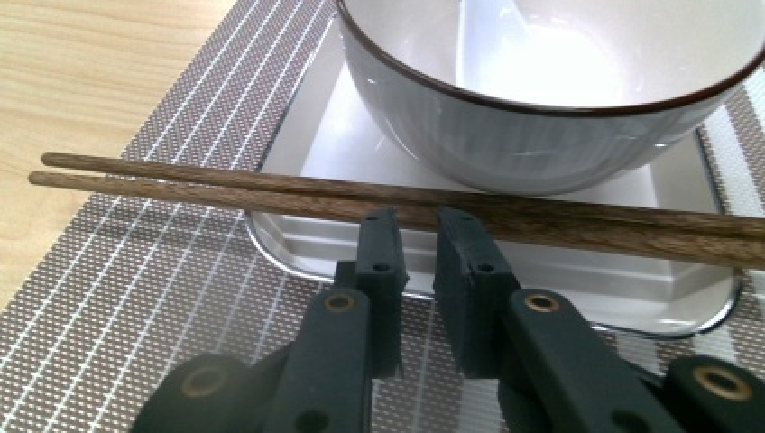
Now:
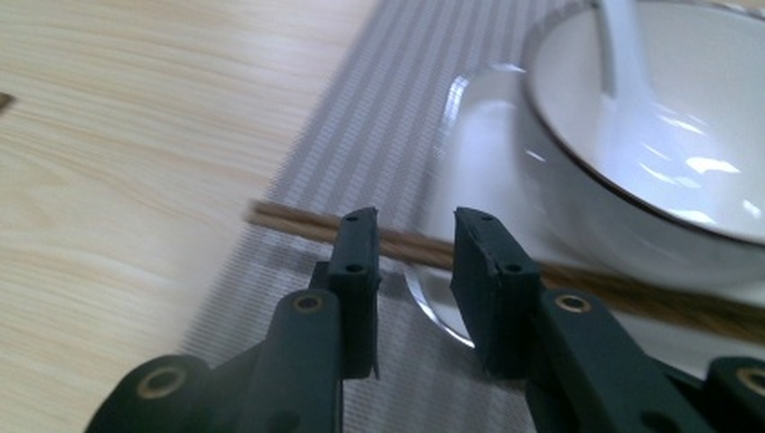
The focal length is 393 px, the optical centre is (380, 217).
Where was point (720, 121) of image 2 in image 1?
[586, 20]
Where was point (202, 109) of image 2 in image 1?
[72, 67]
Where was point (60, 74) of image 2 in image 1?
out of view
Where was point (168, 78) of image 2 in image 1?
[38, 39]
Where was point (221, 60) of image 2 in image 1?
[99, 18]
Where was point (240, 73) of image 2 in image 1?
[119, 29]
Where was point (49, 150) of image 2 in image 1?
out of view
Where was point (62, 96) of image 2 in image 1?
out of view
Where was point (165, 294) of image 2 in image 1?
out of view
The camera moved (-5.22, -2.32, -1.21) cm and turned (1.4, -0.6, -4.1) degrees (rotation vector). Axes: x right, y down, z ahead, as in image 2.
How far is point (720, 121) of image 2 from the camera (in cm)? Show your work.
Same point in image 1: (586, 20)
Lens distortion: small
Corrected for the turn = (586, 20) rotated by (-1.4, 0.6, 4.1) degrees = (602, 46)
Disparity in x = 602 - 720 = -118 px
Pixels from centre = 602 - 380 = 222 px
Depth = (focal length * move right - pixels from centre * move ahead) / disparity = (393 * (-5.22) - 222 * (-1.21)) / (-118) = (-2051.46 - (-268.62)) / (-118) = -1782.84 / (-118) = 15.1 cm
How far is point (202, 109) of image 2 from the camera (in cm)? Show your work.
Same point in image 1: (72, 67)
Lens distortion: small
Corrected for the turn = (72, 67) rotated by (-1.4, 0.6, 4.1) degrees = (92, 58)
Disparity in x = 92 - 202 = -110 px
Pixels from centre = 92 - 380 = -288 px
Depth = (focal length * move right - pixels from centre * move ahead) / disparity = (393 * (-5.22) - (-288) * (-1.21)) / (-110) = (-2051.46 - 348.48) / (-110) = -2399.94 / (-110) = 21.8 cm
